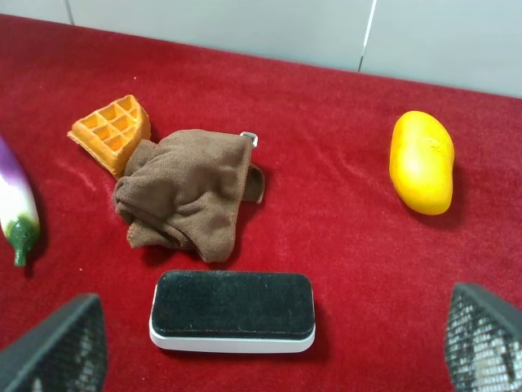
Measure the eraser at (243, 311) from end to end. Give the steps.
Real span: about 11.4 cm
Edges: (151, 311), (314, 311)
Span in pixels = 314 - 151 = 163 px
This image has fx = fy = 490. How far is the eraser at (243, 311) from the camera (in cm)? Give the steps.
Distance = focal length * real span / span in pixels = 490 * 11.4 / 163 = 34.3 cm
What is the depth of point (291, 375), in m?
0.35
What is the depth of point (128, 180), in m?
0.40
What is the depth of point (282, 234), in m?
0.44
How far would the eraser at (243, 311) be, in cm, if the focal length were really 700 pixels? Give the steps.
Distance = focal length * real span / span in pixels = 700 * 11.4 / 163 = 49.0 cm
